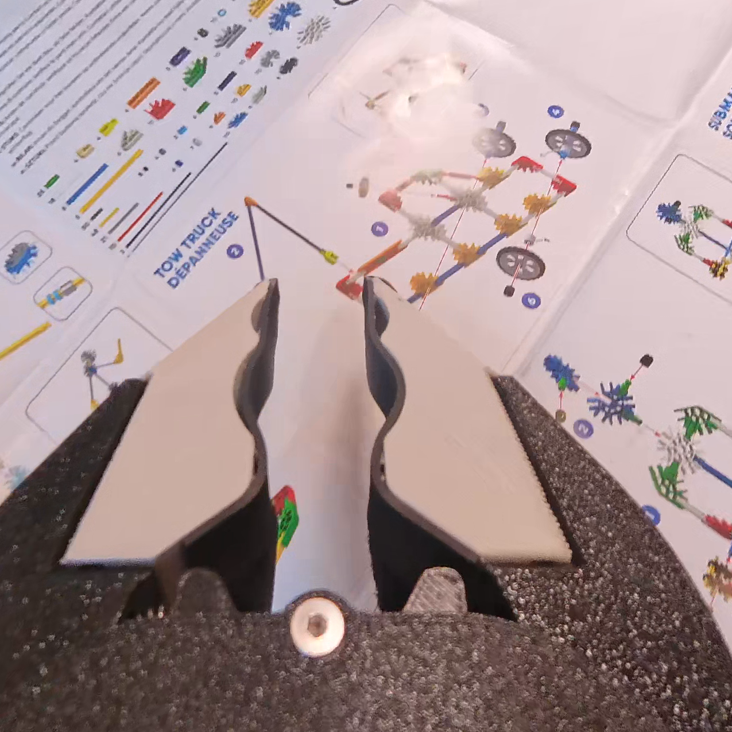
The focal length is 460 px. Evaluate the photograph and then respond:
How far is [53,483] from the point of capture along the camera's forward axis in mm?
71

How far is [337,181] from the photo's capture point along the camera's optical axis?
188 mm

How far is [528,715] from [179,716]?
1.35 inches

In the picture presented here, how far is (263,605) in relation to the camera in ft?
0.514

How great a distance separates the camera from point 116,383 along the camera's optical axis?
16.8 centimetres

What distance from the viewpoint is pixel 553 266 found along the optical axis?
184mm

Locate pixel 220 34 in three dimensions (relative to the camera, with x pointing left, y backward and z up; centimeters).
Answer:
(6.8, -19.9, 15.5)

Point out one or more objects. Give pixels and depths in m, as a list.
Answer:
- large white instruction sheet (615, 81): 0.200 m

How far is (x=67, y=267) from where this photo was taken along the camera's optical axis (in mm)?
176

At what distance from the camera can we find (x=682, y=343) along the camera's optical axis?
7.10 inches

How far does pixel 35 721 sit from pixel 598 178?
22.3cm

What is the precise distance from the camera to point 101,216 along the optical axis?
18.1 cm

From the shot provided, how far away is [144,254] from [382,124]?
4.49 inches

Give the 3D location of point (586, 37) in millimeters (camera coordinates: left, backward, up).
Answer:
(-97, -203, 147)
